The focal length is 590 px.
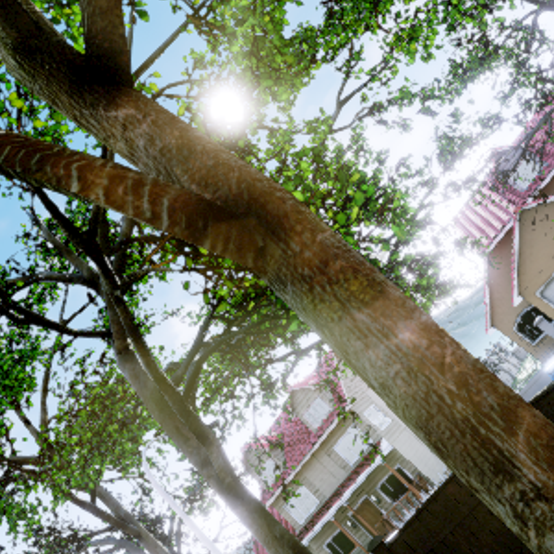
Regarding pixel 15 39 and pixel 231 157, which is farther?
pixel 15 39

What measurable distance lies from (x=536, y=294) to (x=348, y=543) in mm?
16722

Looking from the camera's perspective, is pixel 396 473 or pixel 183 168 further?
pixel 396 473

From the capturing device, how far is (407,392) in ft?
8.73

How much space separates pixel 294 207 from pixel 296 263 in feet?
1.10

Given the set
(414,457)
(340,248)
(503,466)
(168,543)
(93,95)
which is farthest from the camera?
(168,543)

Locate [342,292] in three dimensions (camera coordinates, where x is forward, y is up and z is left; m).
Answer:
(2.85, -0.08, -0.30)

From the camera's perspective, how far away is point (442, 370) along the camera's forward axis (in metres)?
2.64

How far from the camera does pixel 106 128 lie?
11.5 ft

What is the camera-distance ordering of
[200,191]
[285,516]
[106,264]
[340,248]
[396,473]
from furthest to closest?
[285,516] > [396,473] > [106,264] > [200,191] > [340,248]

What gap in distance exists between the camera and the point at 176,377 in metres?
10.9

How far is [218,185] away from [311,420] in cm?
3103

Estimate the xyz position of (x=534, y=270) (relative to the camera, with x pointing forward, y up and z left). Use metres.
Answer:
(27.58, 0.24, -11.61)

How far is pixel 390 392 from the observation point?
274 cm

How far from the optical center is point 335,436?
32335 mm

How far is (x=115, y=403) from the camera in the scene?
1384cm

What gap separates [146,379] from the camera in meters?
10.9

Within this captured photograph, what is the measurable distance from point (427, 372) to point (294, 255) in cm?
86

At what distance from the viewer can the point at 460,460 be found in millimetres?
2570

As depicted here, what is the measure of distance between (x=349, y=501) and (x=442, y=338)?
31.9m

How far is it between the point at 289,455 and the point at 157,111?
108ft

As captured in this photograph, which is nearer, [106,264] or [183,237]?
[183,237]

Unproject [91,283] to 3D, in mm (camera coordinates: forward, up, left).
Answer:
(12776, -159, 4112)
